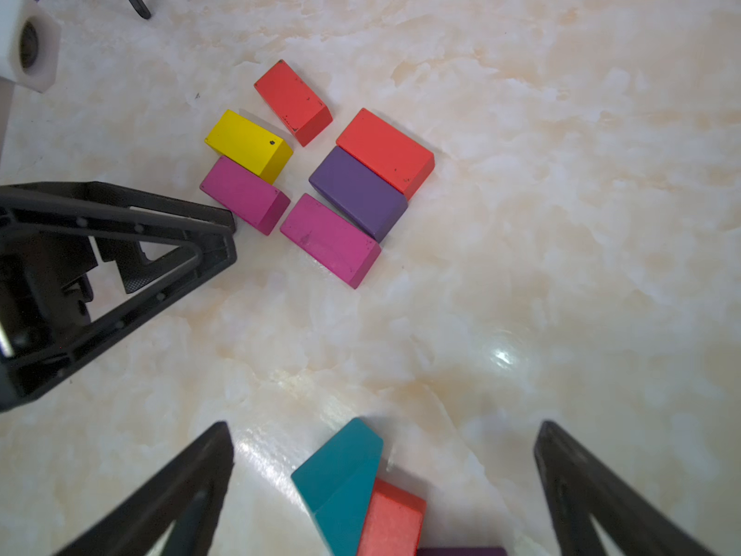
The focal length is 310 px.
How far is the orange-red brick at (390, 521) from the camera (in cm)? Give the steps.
Physical size ≈ 2.6 cm
Edge pixels: (365, 516), (421, 529)
Size in pixels = sqrt((421 - 365)^2 + (529 - 516)^2) = 57 px
Distance = focal length * physical size / size in pixels = 310 * 2.6 / 57 = 14.1 cm
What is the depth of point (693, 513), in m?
0.135
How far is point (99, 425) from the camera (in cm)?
20.5
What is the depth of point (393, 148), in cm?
19.5
